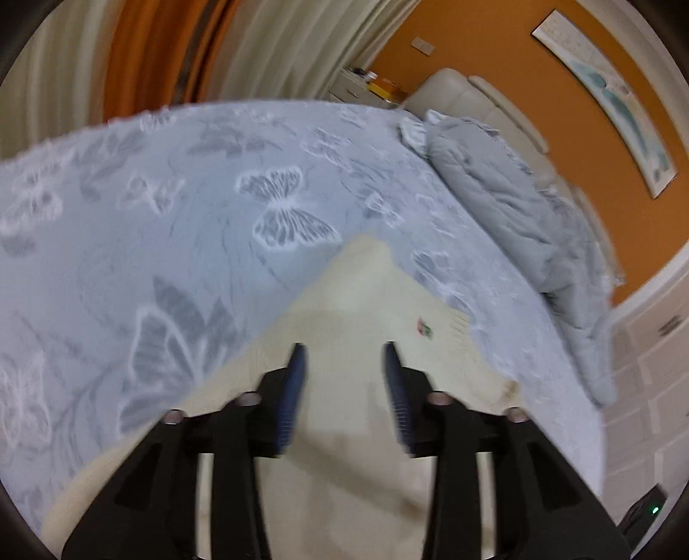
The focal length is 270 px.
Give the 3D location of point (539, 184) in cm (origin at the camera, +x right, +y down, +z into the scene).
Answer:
(101.4, -50.2, 103.4)

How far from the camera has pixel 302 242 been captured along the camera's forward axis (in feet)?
0.857

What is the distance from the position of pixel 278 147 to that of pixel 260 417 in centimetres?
35.7

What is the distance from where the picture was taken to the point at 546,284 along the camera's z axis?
2.233 feet

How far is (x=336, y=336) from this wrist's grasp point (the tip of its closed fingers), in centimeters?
8.8

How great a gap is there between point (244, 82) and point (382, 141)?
818 millimetres

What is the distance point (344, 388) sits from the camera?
0.195 metres

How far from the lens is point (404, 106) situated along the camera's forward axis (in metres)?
1.322

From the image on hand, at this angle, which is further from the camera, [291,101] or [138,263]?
[291,101]

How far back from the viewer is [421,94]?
1.232 meters

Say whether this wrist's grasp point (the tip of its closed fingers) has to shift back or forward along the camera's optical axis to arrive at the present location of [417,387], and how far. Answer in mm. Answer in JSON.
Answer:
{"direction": "back", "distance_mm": 40}

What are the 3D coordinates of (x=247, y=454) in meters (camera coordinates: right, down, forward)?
(-0.025, 0.045, 0.055)

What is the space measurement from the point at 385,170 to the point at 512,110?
136.1 centimetres

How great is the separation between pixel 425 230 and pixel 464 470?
1.374 ft

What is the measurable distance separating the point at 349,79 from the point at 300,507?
1.794m

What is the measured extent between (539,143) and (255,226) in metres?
1.695

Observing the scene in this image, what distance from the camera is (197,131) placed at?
0.267 m

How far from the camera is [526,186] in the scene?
0.866 metres

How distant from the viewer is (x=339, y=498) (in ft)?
0.468

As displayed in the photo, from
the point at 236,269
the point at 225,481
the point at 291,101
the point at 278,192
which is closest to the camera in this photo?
the point at 225,481

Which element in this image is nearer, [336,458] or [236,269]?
[336,458]

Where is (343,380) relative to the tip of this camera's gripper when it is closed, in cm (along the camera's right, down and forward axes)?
(0.0, 4.3, 6.8)

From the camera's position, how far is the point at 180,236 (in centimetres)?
18.9

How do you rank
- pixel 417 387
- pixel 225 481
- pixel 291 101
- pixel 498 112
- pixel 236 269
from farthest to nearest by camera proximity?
pixel 498 112 > pixel 291 101 > pixel 236 269 > pixel 417 387 > pixel 225 481

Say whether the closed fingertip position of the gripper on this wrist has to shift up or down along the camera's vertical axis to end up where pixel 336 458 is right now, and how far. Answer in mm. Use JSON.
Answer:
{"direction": "down", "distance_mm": 93}

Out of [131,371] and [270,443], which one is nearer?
[270,443]

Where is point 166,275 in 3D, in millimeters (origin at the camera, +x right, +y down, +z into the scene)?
(-132, -4, 166)
